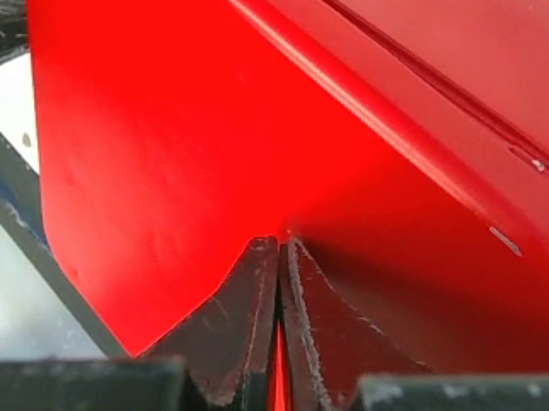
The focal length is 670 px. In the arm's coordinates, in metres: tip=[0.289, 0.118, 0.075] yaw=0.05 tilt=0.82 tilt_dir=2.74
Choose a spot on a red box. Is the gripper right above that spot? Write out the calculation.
Red box: at (270, 55)
Going straight down, the gripper lands at: (451, 138)
Error right in the image ≈ -0.004 m
Error up in the image ≈ 0.044 m
Image right, in the arm's axes = (cos(yaw), sin(yaw)) = (cos(0.05), sin(0.05)) = (0.999, 0.050)
Image up, in the arm's axes = (-sin(yaw), cos(yaw)) = (-0.050, 0.999)
Move = error right × image right + error up × image up = -0.004 × (0.999, 0.050) + 0.044 × (-0.050, 0.999) = (-0.006, 0.044) m
Goal = tip + move = (0.289, 0.118) + (-0.006, 0.044) = (0.283, 0.162) m
Distance to move = √((-0.006)² + 0.044²) = 0.044 m
Lined up (within 0.02 m)? 0.044 ≥ 0.02, so no
